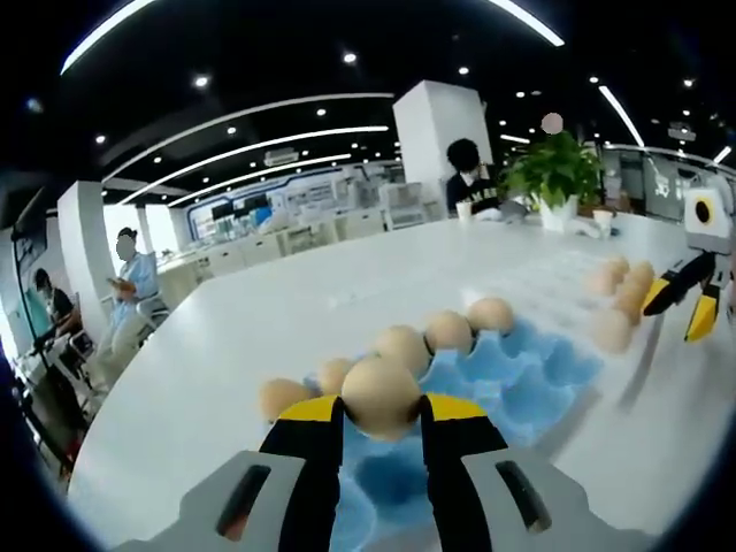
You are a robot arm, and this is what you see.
sensor-to-pixel [258, 296] distance: 512 mm.
pixel [482, 263] observed depth: 464 mm.
camera-to-pixel [238, 303] distance: 491 mm.
distance from camera to pixel [549, 167]: 524 mm.
pixel [521, 246] observed depth: 535 mm.
